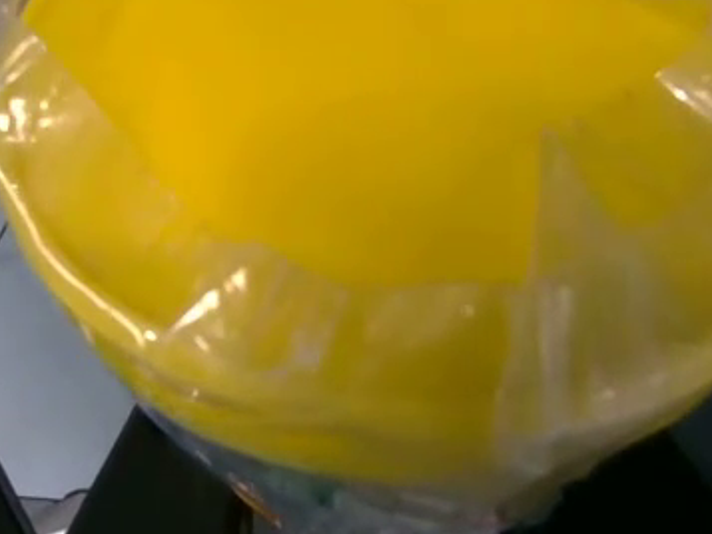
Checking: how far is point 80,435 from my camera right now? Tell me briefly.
In camera coordinates, point 80,435 has a depth of 1.25m.
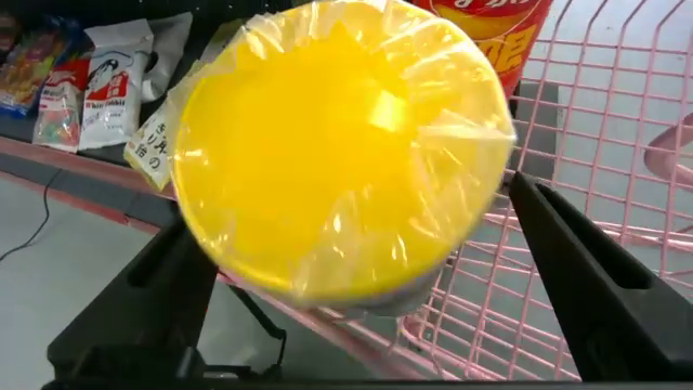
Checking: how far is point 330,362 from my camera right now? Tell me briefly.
In camera coordinates, point 330,362 has a depth of 0.87m.
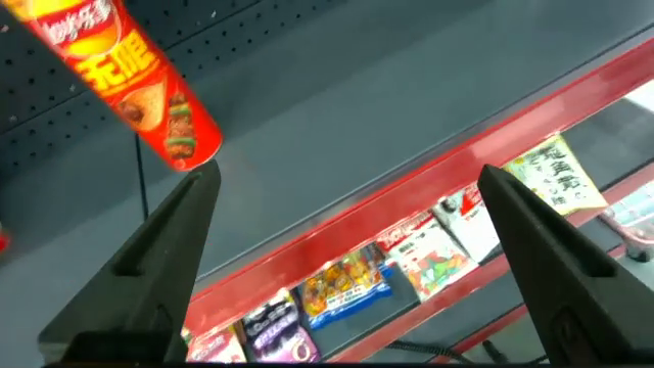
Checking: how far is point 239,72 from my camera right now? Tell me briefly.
In camera coordinates, point 239,72 has a depth of 0.44m.
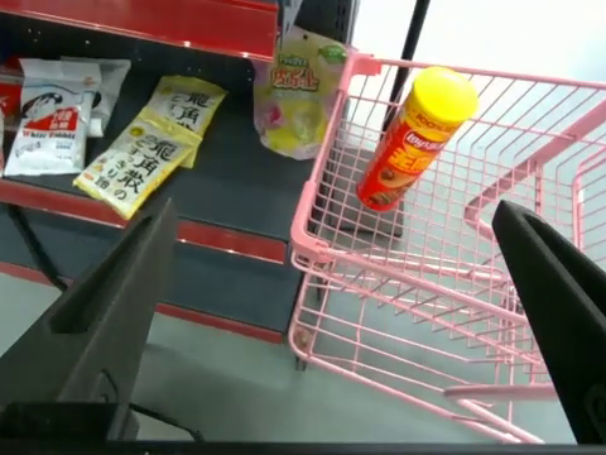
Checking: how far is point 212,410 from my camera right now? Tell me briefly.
In camera coordinates, point 212,410 has a depth of 1.07m.
